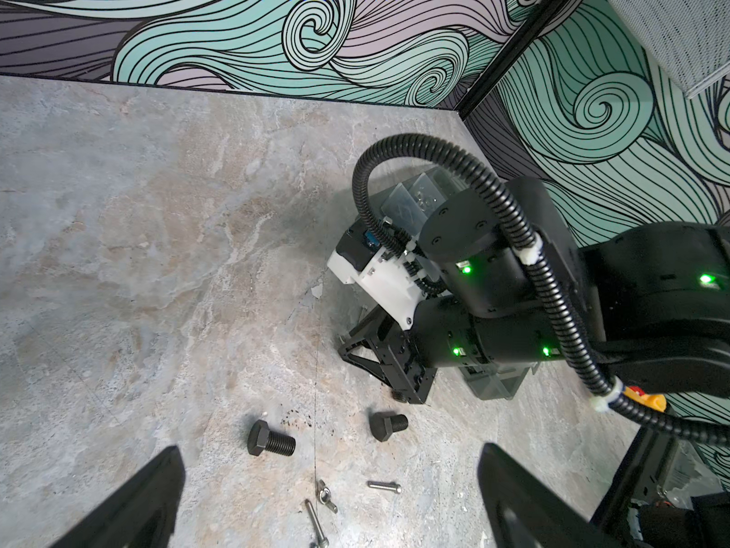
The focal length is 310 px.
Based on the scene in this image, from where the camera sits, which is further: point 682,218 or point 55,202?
point 682,218

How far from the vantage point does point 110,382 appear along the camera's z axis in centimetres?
23.2

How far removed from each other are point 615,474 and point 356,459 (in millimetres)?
453

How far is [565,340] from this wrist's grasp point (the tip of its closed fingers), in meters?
0.138

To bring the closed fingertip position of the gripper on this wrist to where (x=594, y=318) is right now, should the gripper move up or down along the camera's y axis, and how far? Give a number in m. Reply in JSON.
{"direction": "up", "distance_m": 0.029}

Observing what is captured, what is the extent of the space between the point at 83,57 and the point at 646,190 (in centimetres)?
90.3

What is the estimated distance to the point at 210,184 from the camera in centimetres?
35.7

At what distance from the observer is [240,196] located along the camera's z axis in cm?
37.2

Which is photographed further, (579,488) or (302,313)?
(579,488)

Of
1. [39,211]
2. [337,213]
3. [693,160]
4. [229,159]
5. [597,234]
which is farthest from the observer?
[597,234]

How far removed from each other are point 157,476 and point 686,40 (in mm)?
739

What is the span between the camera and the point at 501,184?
0.500 feet

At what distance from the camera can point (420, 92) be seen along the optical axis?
716 mm

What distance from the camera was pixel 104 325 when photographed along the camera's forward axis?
24.5 cm

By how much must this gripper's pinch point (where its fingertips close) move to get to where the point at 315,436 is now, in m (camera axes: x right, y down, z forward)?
(-0.040, 0.099, 0.206)

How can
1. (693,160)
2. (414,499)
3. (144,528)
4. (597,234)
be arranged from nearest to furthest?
(144,528) < (414,499) < (693,160) < (597,234)

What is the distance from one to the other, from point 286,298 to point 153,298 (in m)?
0.133

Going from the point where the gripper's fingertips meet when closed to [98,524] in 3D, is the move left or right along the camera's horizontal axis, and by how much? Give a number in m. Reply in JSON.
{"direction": "left", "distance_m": 0.045}

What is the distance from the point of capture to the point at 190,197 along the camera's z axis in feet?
1.106

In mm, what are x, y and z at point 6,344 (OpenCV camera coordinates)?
(-278, 51, 208)

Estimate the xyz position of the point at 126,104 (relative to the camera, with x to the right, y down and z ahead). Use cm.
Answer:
(-28.8, -19.1, 34.3)

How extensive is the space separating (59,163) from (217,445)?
30.3 cm

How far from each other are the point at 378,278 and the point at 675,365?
0.557 ft

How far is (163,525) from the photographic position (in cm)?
7.6

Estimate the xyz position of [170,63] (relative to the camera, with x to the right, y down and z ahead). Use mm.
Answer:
(-259, -261, 385)

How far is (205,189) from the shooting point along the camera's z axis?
1.153 feet

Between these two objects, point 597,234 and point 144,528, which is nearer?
point 144,528
